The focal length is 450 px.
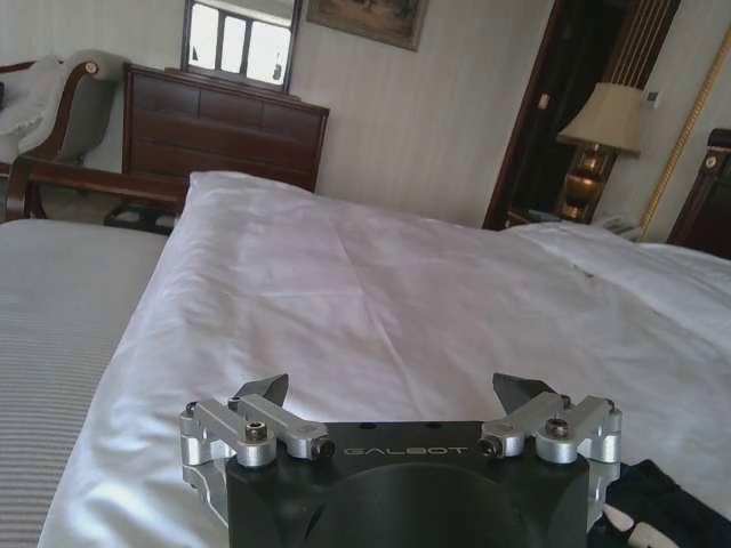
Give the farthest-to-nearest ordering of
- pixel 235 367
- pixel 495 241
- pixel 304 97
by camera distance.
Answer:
1. pixel 304 97
2. pixel 495 241
3. pixel 235 367

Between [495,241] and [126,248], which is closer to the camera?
[126,248]

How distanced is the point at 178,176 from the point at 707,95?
9.366 feet

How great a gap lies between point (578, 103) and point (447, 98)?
0.995 m

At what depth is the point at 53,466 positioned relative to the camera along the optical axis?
21.06 inches

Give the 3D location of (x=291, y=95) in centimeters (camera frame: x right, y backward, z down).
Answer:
(-53.0, -313.9, -129.4)

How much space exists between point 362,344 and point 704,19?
2651mm

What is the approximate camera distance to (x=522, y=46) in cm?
341.0

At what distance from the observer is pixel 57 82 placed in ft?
7.281

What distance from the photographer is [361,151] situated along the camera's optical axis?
3.438 meters

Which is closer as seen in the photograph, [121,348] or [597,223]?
[121,348]

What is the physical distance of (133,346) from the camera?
23.27 inches

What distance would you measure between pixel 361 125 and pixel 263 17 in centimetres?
95.3

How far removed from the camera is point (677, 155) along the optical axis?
220.9 cm

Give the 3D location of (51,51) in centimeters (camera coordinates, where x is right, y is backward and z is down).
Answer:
(-194.3, -274.9, -140.6)

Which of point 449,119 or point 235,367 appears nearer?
point 235,367

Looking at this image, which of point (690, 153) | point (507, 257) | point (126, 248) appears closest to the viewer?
point (126, 248)

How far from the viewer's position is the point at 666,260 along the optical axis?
1394 millimetres

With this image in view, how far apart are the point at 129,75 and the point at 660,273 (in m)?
2.703

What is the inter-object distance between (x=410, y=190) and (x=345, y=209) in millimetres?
2372

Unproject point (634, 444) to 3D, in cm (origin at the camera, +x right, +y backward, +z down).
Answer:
(32.9, -55.1, 20.3)

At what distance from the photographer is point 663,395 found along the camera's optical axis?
2.258ft

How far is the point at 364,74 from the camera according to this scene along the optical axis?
3.232 m
